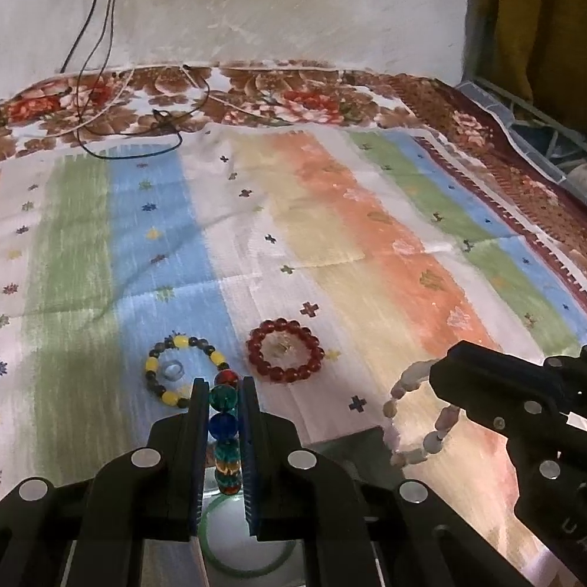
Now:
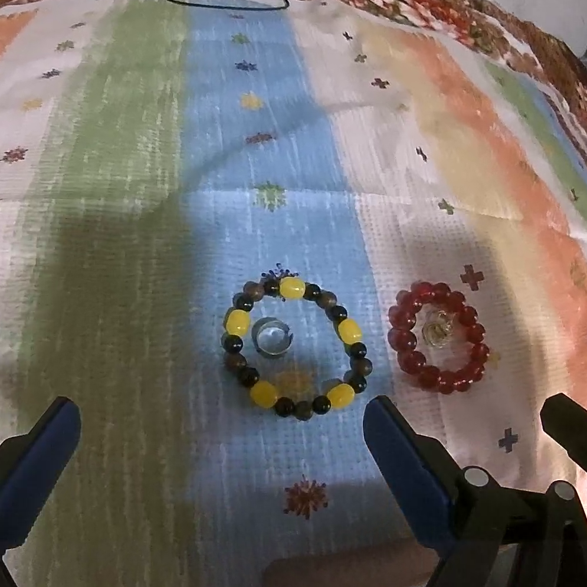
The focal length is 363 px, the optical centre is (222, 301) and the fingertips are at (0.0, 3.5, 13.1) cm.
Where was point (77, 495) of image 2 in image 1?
[73, 466]
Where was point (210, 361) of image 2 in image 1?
[139, 387]
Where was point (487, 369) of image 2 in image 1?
[325, 362]
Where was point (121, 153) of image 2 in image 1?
[77, 283]
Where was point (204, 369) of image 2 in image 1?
[137, 392]
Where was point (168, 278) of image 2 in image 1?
[112, 349]
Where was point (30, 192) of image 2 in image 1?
[26, 311]
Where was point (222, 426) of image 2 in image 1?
[148, 418]
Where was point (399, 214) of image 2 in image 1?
[250, 284]
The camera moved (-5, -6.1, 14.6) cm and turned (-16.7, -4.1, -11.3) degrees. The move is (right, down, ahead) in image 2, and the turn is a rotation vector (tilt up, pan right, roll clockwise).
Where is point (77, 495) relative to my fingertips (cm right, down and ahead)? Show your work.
Match in image 1: (73, 466)
Lens distortion: large, but it has little effect on this depth
With the camera's turn undone = (73, 466) rotated by (16.7, 4.1, 11.3) degrees = (95, 322)
Shift in y = 322 - 495 = -173 px
Pixels from centre = 322 - 301 = 21 px
Depth = (focal length * move down - pixels from centre * move ahead) / shift = (363 * (-6.1) - 21 * 14.6) / (-173) = (-2214.3 - 306.6) / (-173) = -2520.9 / (-173) = 14.6 cm
Right of the camera: about -6.9 cm
Down from the camera: about 9.3 cm
From the fingertips = (right, down, depth) - fingertips = (-6.9, 9.3, 14.6) - (0.0, 3.5, 13.1) = (-6.9, 5.8, 1.5) cm
If I closed now, would that point be between the fingertips? no
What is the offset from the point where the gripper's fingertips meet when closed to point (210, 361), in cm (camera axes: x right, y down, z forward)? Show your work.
Match in image 1: (139, 387)
Lens distortion: small
With the camera's turn undone = (139, 387) rotated by (16.7, 4.1, 11.3) degrees = (163, 265)
Shift in y = 265 - 361 = -96 px
Pixels from centre = 265 - 301 = -36 px
Depth = (focal length * move down - pixels from centre * move ahead) / shift = (363 * (-6.1) - (-36) * 14.6) / (-96) = (-2214.3 - (-525.6)) / (-96) = -1688.7 / (-96) = 17.6 cm
Right of the camera = (x - centre x) * depth / focal length = (210 - 222) * 17.6 / 363 = -0.6 cm
Down from the camera = (y - centre y) * depth / focal length = (361 - 301) * 17.6 / 363 = 2.9 cm
From the fingertips = (right, down, depth) - fingertips = (-0.6, 2.9, 17.6) - (0.0, 3.5, 13.1) = (-0.6, -0.6, 4.5) cm
If I closed now, would that point be between the fingertips? no
